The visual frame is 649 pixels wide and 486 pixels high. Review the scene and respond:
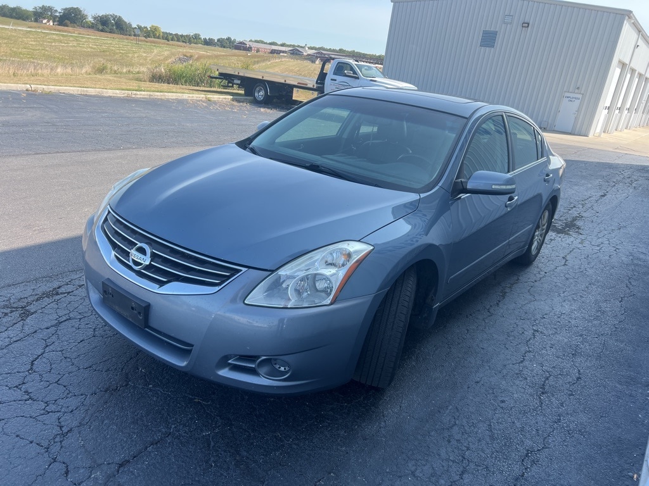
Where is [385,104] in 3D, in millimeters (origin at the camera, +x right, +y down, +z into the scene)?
(481, -1105, 4309)

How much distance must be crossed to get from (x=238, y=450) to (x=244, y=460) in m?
0.08

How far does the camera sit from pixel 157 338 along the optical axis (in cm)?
273

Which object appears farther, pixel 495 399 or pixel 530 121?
pixel 530 121

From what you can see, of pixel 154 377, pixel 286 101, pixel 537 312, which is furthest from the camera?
pixel 286 101

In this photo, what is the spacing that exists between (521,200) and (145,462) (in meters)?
3.61

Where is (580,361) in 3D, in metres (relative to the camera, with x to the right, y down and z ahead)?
(1.89, 0.87, 4.01)

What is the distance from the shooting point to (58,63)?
24.8 metres

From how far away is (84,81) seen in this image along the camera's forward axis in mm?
18344

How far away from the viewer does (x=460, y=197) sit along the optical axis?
361cm

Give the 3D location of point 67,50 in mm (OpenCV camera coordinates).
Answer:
(-21475, -16126, 45344)

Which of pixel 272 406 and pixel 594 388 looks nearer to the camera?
pixel 272 406

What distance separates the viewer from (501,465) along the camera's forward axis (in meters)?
2.81

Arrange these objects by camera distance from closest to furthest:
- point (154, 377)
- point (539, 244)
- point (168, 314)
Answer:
point (168, 314)
point (154, 377)
point (539, 244)

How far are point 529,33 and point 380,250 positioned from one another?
26970 millimetres

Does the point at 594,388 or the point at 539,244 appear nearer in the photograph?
the point at 594,388

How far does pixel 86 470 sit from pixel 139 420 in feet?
1.29

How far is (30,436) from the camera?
257 cm

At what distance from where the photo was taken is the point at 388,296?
2.97 metres

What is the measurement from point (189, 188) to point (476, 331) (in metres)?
2.47

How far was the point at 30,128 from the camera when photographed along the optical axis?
31.8 feet

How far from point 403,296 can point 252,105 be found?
59.6 ft

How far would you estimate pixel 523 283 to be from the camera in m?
5.38
